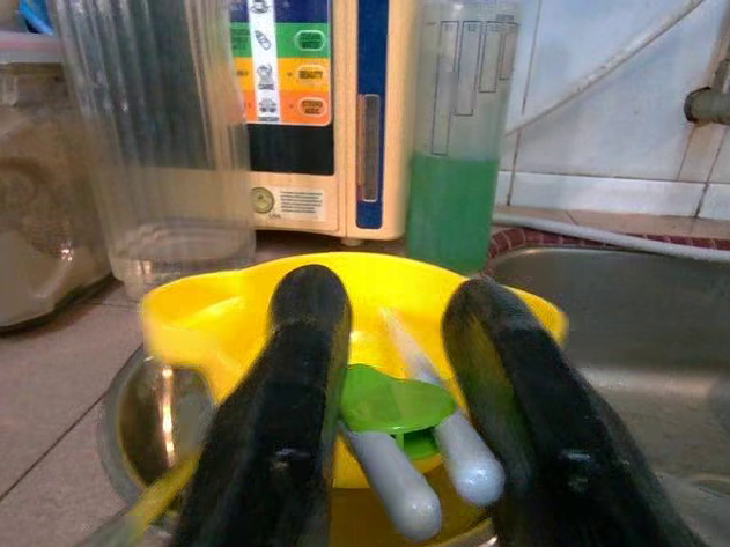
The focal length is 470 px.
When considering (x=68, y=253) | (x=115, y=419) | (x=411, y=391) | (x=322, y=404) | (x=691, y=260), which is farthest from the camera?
(x=691, y=260)

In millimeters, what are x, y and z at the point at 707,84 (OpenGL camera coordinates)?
(315, 173, -421)

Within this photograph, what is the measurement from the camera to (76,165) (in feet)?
0.807

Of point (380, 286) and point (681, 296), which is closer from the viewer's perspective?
point (380, 286)

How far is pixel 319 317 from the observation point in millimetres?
84

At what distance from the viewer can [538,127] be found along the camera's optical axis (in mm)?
455

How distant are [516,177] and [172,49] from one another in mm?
352

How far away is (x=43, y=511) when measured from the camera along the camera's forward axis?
0.513 feet

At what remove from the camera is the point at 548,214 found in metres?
0.470

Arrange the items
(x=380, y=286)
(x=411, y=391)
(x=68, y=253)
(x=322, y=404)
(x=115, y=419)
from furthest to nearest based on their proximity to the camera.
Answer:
(x=68, y=253), (x=380, y=286), (x=115, y=419), (x=411, y=391), (x=322, y=404)

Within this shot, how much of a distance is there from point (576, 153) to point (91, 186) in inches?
16.70

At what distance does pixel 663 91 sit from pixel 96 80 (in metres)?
0.465

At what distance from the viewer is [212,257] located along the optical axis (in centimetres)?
28.7

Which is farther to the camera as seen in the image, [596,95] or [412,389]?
[596,95]

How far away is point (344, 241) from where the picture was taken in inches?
13.65

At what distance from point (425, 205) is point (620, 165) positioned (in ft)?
0.882

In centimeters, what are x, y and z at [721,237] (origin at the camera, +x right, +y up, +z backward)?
(33.0, 3.3, -42.4)

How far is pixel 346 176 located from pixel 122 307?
16.3 centimetres

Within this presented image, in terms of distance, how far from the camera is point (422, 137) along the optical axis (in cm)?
29.7

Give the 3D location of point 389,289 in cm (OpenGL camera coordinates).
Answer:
(1.1, -0.7, -20.7)

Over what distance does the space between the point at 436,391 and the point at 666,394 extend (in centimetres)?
46.2

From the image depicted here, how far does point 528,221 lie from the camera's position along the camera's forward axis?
1.377ft

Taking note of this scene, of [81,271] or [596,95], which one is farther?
[596,95]
